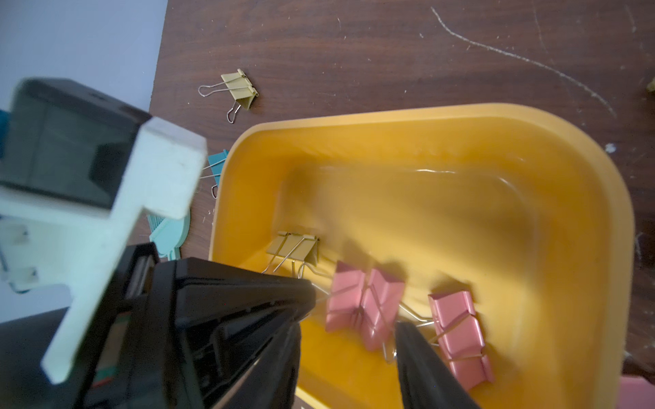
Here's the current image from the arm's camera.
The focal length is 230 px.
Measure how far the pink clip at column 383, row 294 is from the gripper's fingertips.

Estimated at 84 mm.

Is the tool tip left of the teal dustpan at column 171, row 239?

No

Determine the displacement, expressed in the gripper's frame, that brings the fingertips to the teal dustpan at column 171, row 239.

Shift 265 mm to the left, 120 mm down and 241 mm forward.

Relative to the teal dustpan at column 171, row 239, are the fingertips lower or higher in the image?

In the image, the fingertips appear lower than the teal dustpan at column 171, row 239.

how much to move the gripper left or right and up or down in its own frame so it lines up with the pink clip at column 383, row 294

The sideways and vertical offset from the gripper's axis to the pink clip at column 383, row 294 is 34 mm to the right and 44 mm down.

